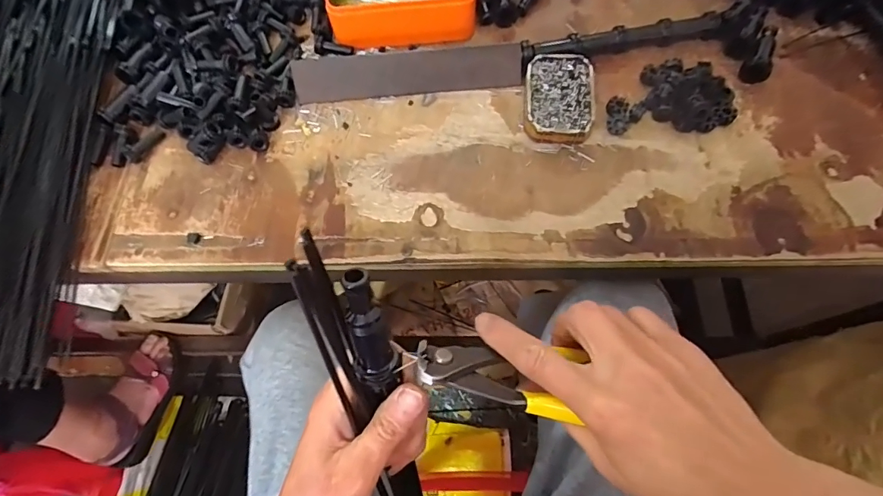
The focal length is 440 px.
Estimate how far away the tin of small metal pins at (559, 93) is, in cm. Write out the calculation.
Opposite edges: (559, 53), (559, 143)
Actual size ≈ 8.4 cm
Size in the image = 143 - 53 = 90 px
Depth = focal length × actual size / size in the image = 440 × 8.4 / 90 = 41.1 cm
